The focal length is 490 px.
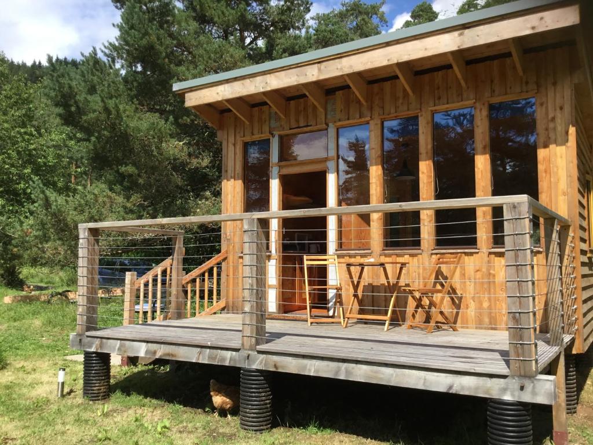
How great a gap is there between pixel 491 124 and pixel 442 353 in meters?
2.91

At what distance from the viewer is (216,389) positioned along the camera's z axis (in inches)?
191

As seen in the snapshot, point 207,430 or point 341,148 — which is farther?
point 341,148

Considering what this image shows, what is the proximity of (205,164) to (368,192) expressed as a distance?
30.0 ft

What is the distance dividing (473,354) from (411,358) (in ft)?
1.77

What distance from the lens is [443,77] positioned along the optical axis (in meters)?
5.91

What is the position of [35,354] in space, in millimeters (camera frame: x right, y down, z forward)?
(-3922, 1981, 7395)

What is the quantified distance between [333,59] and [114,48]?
10775 millimetres

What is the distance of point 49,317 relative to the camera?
10.3 metres

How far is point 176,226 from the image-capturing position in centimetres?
1406

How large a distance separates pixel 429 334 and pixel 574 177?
2.23 m

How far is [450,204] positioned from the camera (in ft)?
11.6

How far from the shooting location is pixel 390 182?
6180 millimetres

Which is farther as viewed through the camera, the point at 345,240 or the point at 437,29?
the point at 345,240

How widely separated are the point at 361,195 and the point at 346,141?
766mm

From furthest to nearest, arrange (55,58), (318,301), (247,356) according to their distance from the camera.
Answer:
1. (55,58)
2. (318,301)
3. (247,356)

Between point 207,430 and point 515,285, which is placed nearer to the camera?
point 515,285

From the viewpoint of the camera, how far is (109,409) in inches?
193

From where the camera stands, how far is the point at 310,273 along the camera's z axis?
7.81m

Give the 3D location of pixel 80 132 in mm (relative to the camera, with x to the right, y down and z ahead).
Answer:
(-6250, -2609, 14250)

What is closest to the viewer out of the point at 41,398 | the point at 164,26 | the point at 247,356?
the point at 247,356

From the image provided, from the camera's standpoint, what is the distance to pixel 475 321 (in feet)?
18.0

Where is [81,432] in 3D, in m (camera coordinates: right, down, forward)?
(-1.86, 1.82, 4.26)
